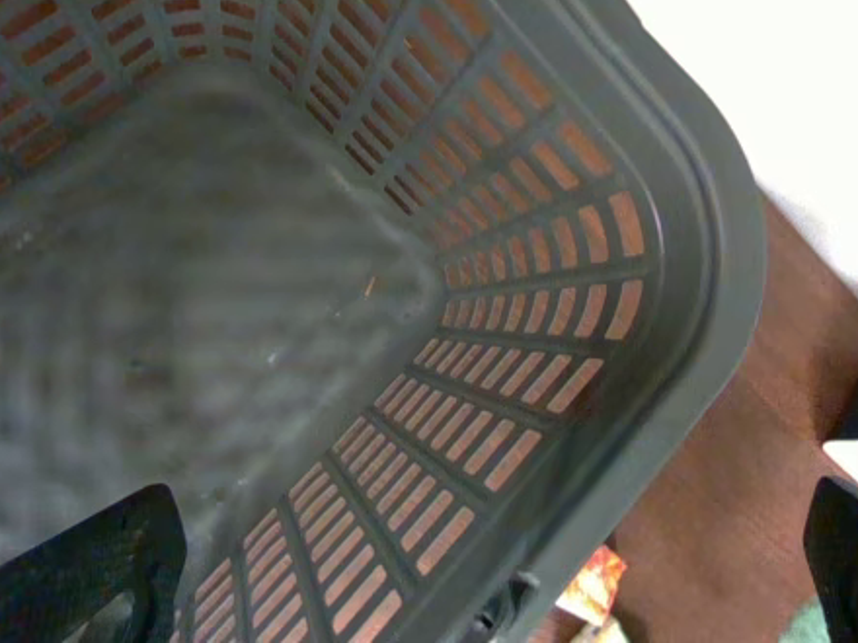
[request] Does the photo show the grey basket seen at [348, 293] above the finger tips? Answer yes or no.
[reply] Yes.
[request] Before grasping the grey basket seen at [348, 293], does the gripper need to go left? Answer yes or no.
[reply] Yes.
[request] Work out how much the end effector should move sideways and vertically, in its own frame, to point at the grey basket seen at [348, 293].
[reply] Left: 10.1 cm and down: 11.2 cm.
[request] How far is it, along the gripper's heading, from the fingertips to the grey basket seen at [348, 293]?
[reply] 30.7 cm.
